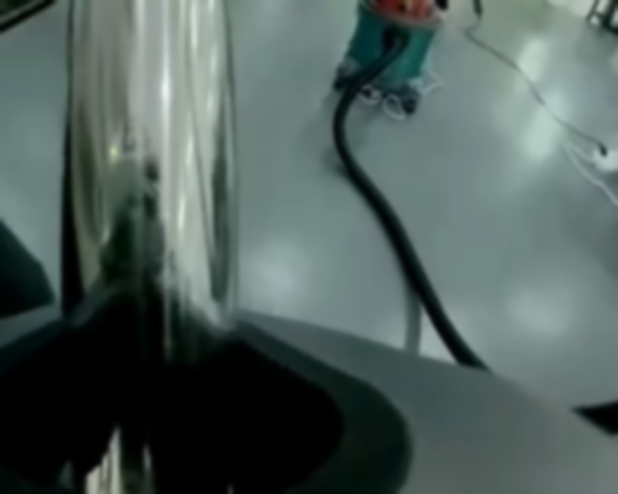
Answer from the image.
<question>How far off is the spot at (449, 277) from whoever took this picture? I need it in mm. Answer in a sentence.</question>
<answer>I'd say 1030 mm.</answer>
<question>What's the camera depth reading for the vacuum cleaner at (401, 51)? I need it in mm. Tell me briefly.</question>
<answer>1144 mm, roughly.</answer>
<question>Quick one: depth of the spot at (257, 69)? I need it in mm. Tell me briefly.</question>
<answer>Somewhere near 1362 mm.</answer>
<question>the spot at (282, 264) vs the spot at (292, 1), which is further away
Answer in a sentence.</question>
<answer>My answer is the spot at (292, 1).</answer>
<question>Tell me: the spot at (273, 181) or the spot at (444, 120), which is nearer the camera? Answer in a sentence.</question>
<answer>The spot at (273, 181) is closest.</answer>
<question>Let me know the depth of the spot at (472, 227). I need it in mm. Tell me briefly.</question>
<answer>1143 mm from the camera.</answer>
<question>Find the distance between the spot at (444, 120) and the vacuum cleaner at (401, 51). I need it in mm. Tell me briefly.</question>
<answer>About 381 mm, straight-line.</answer>
